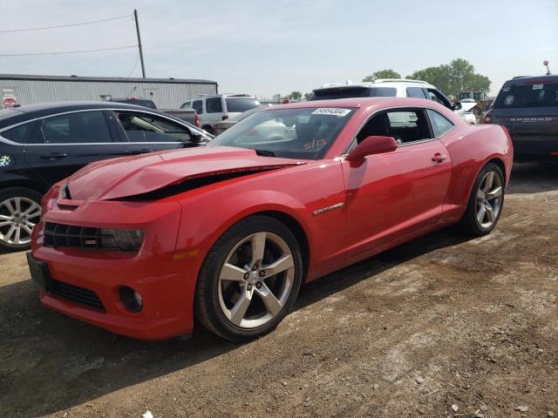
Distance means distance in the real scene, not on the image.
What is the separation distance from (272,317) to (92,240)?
1.16 m

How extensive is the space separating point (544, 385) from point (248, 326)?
5.18 feet

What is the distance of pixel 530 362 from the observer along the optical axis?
7.91 ft

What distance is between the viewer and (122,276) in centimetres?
231

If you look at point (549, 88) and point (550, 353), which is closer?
point (550, 353)

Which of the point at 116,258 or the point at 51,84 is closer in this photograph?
the point at 116,258

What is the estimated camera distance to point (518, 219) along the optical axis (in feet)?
17.1

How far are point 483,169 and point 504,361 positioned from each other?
97.1 inches

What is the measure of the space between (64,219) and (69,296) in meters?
0.45

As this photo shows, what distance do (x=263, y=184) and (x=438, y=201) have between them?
1949 millimetres

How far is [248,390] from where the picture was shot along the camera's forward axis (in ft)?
7.48

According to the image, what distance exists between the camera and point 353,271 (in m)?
3.79

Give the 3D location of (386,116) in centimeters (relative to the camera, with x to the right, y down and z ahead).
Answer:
(92, -79, 381)

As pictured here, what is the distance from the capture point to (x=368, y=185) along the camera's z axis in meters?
3.26

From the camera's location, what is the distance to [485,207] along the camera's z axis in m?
4.56

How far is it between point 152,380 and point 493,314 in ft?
7.12

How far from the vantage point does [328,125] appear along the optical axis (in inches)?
136

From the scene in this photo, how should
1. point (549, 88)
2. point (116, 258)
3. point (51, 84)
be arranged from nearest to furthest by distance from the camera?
point (116, 258) < point (549, 88) < point (51, 84)

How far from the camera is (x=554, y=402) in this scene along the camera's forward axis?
2.09 meters

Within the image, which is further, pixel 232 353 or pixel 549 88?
pixel 549 88

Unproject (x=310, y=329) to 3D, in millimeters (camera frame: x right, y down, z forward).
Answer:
(202, 767, 2844)

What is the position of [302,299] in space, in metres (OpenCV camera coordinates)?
(0.17, 0.67, 3.32)

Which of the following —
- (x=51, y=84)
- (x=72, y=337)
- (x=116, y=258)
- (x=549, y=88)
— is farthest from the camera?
(x=51, y=84)
